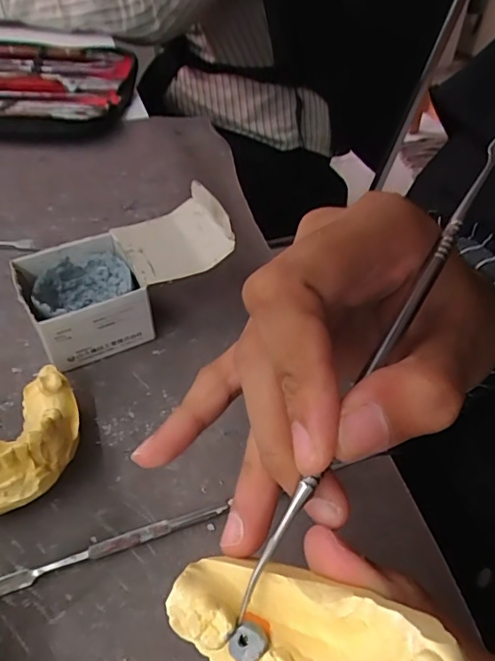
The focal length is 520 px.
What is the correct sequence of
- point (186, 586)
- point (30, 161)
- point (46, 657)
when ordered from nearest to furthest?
point (186, 586) → point (46, 657) → point (30, 161)

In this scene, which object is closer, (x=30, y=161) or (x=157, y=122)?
(x=30, y=161)

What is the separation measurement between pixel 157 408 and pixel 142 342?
0.04 m

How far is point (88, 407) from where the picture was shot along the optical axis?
0.24 metres

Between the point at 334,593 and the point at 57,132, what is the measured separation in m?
0.42

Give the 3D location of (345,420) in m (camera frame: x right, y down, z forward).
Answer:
(0.023, 0.021, 0.120)

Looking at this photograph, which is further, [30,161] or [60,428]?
[30,161]

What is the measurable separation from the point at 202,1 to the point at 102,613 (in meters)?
0.67

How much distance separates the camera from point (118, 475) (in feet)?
0.70

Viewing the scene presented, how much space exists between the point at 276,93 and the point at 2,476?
0.80 m

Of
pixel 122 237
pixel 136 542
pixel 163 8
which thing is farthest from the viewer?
pixel 163 8

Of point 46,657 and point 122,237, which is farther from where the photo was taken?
point 122,237

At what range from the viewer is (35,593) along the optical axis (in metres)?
0.18

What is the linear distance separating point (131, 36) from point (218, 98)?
0.24 metres

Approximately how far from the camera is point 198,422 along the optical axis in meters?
0.16

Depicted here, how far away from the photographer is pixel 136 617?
0.17m

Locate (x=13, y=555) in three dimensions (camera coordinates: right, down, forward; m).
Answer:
(-0.089, 0.086, 0.188)

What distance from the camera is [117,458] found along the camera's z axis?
22.0 centimetres

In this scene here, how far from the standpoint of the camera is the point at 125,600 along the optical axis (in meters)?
0.18

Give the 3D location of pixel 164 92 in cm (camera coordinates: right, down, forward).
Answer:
(-14.3, -40.6, 90.4)

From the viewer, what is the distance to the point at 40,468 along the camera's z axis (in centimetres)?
18.6

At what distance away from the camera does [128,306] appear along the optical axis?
247mm

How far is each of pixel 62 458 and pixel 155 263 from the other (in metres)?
0.11
